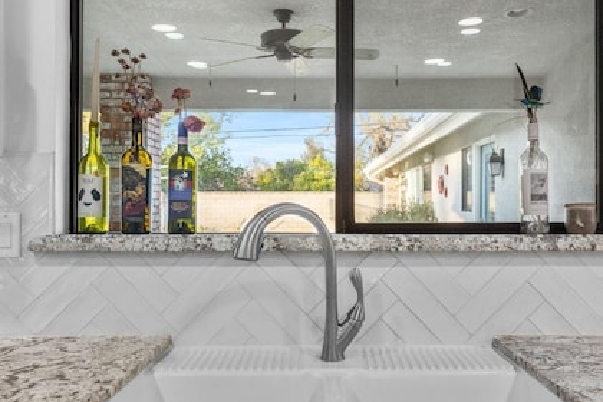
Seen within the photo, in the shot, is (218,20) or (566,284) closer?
(566,284)

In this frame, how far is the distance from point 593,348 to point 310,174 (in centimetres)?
85

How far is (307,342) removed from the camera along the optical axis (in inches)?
60.3

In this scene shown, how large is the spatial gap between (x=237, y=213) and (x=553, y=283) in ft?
2.86

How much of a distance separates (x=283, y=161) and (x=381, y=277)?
1.50ft

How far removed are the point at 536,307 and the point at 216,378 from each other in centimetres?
81

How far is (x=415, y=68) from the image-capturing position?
5.60ft

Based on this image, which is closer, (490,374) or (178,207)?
(490,374)

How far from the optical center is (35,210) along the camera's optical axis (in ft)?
5.19

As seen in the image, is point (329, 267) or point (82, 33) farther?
point (82, 33)

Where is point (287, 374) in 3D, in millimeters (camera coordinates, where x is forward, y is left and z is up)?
(1323, 29, -377)

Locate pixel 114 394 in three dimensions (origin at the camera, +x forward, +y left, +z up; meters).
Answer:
(1.14, 0.34, -0.36)

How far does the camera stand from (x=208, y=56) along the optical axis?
176 centimetres

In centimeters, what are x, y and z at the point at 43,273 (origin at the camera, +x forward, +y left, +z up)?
(157, 65, -18)

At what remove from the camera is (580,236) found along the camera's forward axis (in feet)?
4.85

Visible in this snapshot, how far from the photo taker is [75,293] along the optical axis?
1565 mm

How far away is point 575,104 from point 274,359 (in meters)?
1.08

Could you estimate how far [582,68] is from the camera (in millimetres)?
1671

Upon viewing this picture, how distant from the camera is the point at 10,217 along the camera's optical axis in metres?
1.57

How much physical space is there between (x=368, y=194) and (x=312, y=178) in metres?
0.17

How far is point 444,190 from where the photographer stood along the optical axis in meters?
1.69
